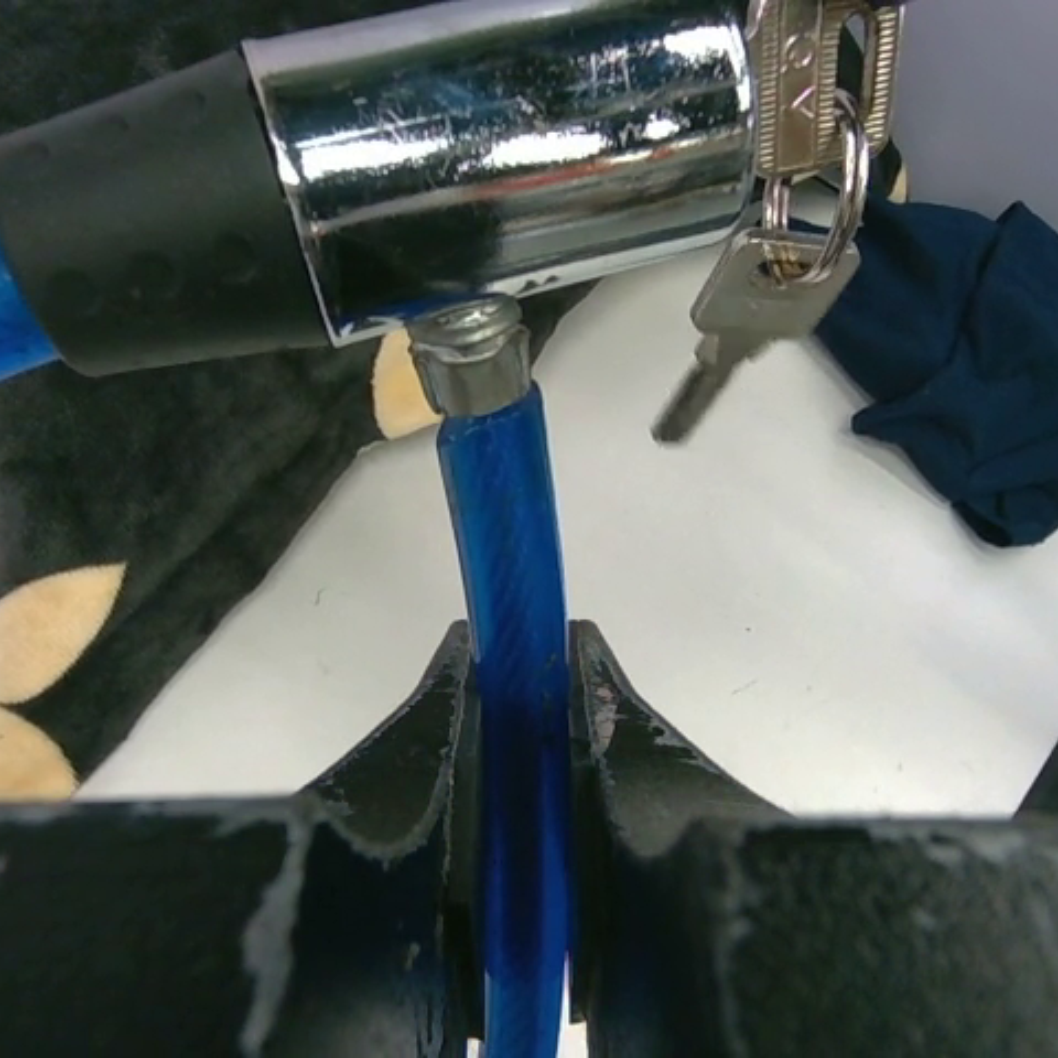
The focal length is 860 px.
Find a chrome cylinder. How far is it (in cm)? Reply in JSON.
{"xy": [516, 148], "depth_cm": 6.6}
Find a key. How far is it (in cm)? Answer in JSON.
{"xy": [746, 309], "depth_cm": 10.1}
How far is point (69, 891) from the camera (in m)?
0.032
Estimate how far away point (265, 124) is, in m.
0.062
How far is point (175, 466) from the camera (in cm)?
34.2
